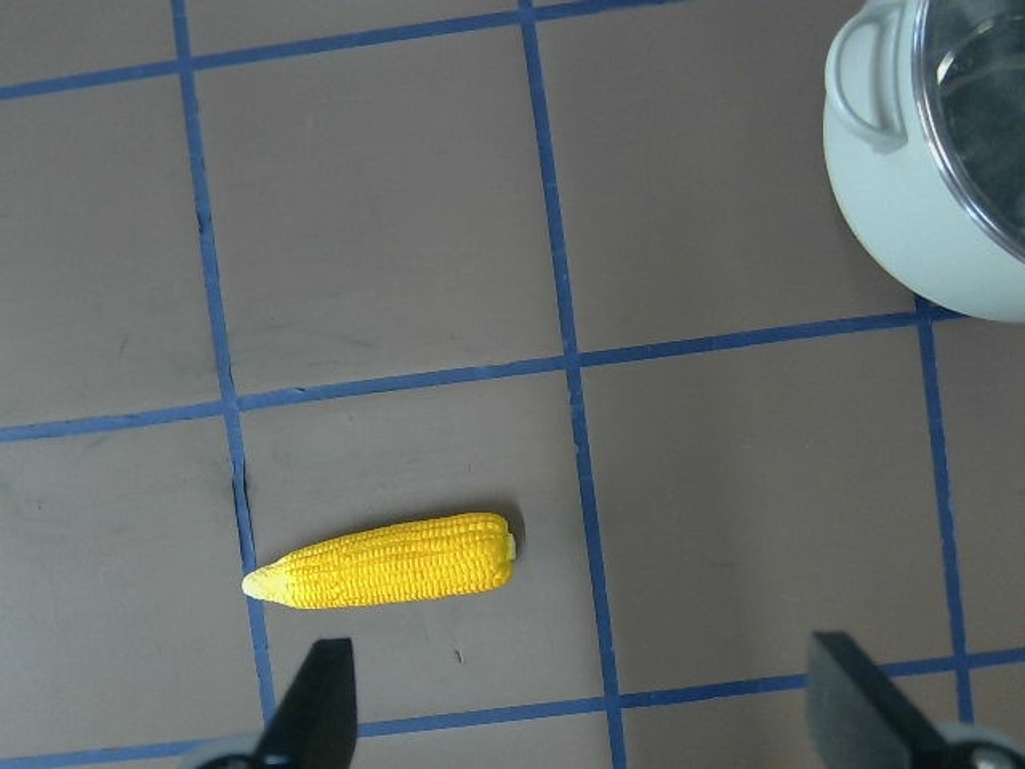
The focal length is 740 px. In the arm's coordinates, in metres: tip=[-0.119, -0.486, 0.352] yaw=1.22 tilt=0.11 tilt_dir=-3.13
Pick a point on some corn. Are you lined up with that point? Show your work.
Corn: at (457, 553)
Where the gripper would land: (555, 466)
Gap right in the picture: about -0.063 m
Gap up in the picture: about -0.049 m
Picture right, in the arm's axes = (cos(yaw), sin(yaw)) = (cos(1.22), sin(1.22)) = (0.344, 0.939)
Picture up, in the arm's axes = (-sin(yaw), cos(yaw)) = (-0.939, 0.344)
Move = gap right * picture right + gap up * picture up = -0.063 * (0.344, 0.939) + (-0.049) * (-0.939, 0.344) = (0.024, -0.076) m
Goal = tip + move = (-0.119, -0.486) + (0.024, -0.076) = (-0.095, -0.562) m
Distance to move = sqrt(0.024^2 + (-0.076)^2) = 0.080 m
Lined up (within 0.02 m)? 0.080 >= 0.02, so no
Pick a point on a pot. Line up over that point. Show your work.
Pot: at (923, 127)
Where the gripper would land: (555, 466)
Gap right in the picture: about 0.182 m
Gap up in the picture: about 0.181 m
Picture right, in the arm's axes = (cos(yaw), sin(yaw)) = (cos(1.22), sin(1.22)) = (0.344, 0.939)
Picture up, in the arm's axes = (-sin(yaw), cos(yaw)) = (-0.939, 0.344)
Move = gap right * picture right + gap up * picture up = 0.182 * (0.344, 0.939) + 0.181 * (-0.939, 0.344) = (-0.107, 0.233) m
Goal = tip + move = (-0.119, -0.486) + (-0.107, 0.233) = (-0.226, -0.253) m
Distance to move = sqrt((-0.107)^2 + 0.233^2) = 0.256 m
Lined up to begin with (within 0.02 m)? 0.256 >= 0.02, so no
